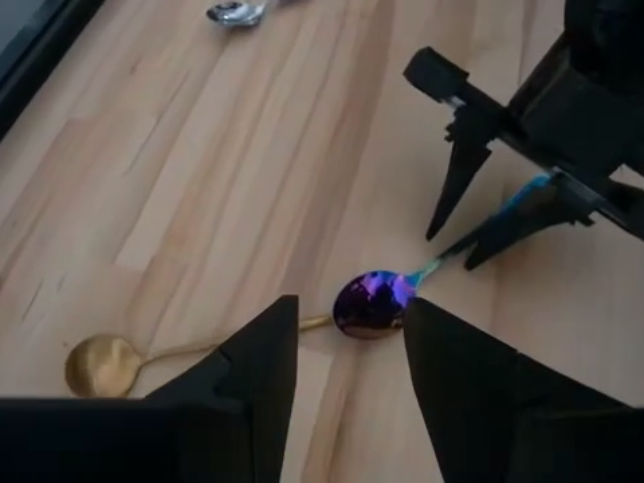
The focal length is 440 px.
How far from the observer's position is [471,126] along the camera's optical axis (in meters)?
0.259

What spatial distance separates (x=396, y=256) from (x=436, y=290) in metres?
0.036

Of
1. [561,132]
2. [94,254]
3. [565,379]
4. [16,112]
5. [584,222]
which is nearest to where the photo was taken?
[565,379]

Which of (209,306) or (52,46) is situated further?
(52,46)

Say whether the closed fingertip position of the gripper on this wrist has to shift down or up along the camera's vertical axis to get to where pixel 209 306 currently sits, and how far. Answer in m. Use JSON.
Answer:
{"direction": "down", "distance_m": 0.023}

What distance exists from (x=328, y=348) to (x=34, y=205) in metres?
0.236

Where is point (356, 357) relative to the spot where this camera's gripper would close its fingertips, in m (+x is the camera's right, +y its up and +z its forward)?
(0.012, -0.054, 0.166)

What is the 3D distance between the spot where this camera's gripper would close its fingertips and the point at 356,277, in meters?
0.163

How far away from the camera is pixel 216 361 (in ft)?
0.230

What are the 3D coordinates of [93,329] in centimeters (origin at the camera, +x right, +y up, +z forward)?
(-14.8, -5.7, 27.7)

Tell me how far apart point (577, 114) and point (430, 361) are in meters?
0.184

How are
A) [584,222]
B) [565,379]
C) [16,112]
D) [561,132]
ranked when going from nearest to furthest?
[565,379]
[561,132]
[584,222]
[16,112]

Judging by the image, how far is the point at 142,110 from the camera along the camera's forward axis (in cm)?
35.3

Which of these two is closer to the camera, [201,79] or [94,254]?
[94,254]

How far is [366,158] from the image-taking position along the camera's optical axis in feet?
1.112

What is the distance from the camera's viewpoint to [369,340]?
27.9 cm

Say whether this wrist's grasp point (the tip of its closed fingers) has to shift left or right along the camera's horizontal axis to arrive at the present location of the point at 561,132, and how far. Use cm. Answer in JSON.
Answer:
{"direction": "right", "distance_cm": 11.2}

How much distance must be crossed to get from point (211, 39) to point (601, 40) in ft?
1.005

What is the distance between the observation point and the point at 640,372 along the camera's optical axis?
276 millimetres

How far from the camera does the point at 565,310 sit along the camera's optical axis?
292 mm

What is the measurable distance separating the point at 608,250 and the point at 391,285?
0.568 feet

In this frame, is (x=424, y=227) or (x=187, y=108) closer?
(x=424, y=227)

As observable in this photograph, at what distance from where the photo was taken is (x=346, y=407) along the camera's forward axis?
0.862 ft

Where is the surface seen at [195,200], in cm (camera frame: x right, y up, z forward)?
(-9.3, 3.0, 31.9)

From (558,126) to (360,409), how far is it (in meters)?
0.192

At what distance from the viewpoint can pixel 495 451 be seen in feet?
0.212

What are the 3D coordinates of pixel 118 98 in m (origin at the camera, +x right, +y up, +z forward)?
(-0.168, 0.118, 0.357)
